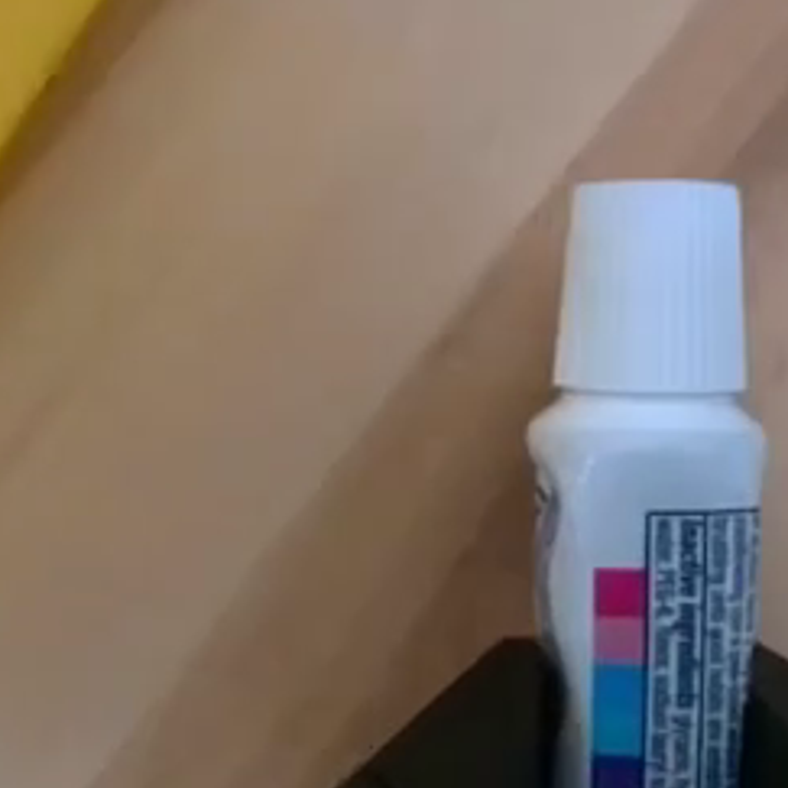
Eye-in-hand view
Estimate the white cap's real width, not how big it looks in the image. Around 15 mm.
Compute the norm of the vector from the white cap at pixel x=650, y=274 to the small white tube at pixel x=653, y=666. Around 32 mm.
